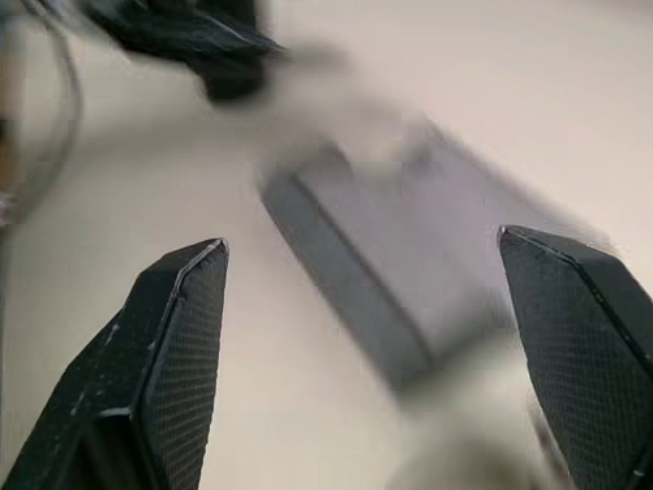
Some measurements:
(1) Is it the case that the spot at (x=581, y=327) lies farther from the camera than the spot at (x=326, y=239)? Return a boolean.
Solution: false
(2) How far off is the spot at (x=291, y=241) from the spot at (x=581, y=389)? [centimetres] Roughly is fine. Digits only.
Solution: 22
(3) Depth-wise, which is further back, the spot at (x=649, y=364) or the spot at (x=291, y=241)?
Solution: spot at (x=291, y=241)
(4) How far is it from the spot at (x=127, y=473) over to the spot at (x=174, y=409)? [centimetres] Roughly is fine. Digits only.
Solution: 1
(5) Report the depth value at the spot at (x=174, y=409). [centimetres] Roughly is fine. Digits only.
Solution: 7
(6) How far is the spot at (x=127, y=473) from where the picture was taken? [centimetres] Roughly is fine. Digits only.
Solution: 6
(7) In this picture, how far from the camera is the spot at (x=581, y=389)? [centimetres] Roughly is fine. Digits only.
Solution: 7
